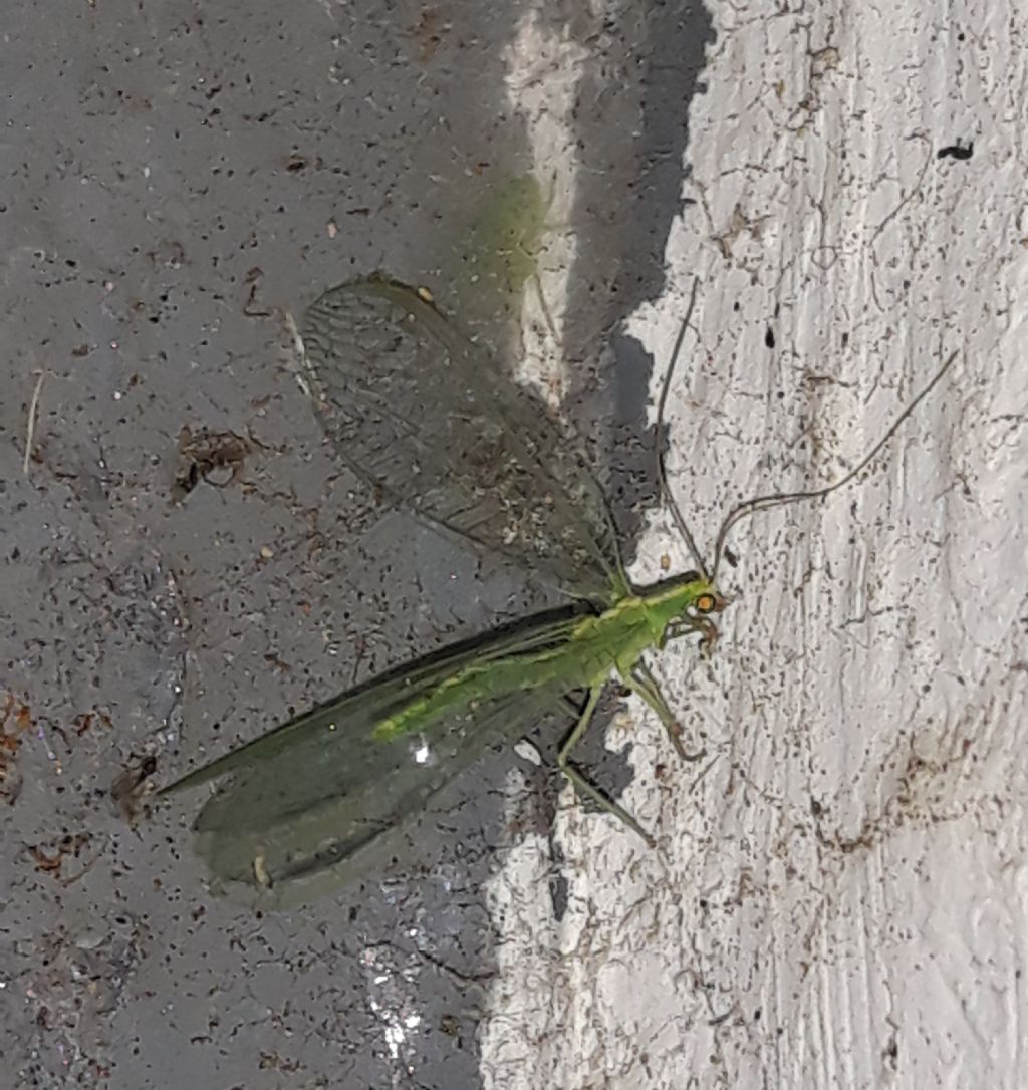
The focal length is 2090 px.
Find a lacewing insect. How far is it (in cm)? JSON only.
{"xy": [482, 682], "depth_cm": 6.0}
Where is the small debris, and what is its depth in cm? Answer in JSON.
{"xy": [32, 422], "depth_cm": 6.1}
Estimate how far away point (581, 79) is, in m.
0.060
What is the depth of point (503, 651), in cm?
6.1
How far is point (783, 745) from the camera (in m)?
0.057
